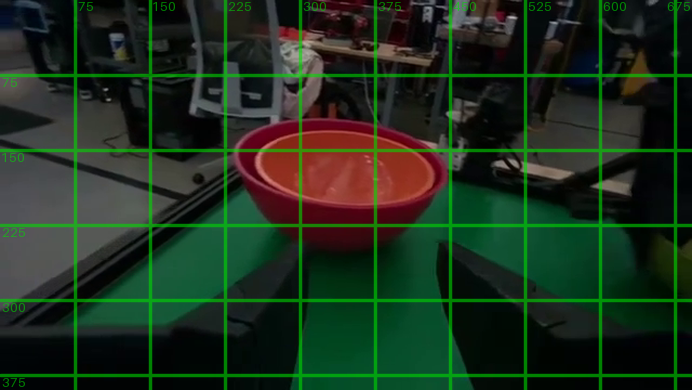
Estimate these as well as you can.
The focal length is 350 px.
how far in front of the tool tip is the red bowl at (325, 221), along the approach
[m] 0.213
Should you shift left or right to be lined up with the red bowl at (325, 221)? left
